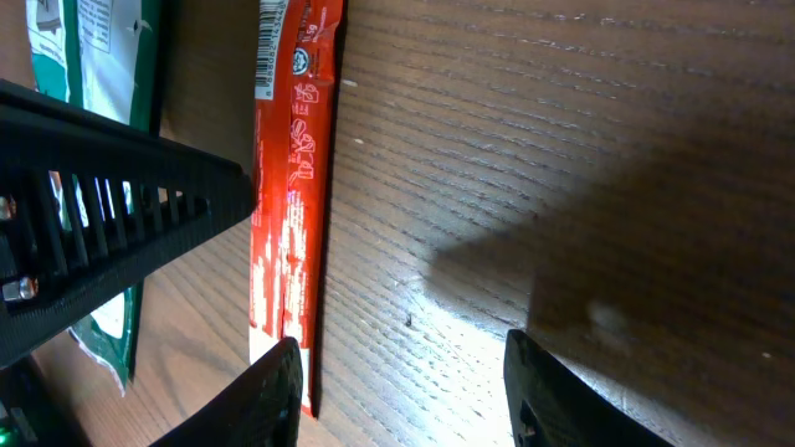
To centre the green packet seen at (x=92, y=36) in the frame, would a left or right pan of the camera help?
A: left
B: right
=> A
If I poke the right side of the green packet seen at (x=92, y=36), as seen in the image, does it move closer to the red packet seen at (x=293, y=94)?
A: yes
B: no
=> B
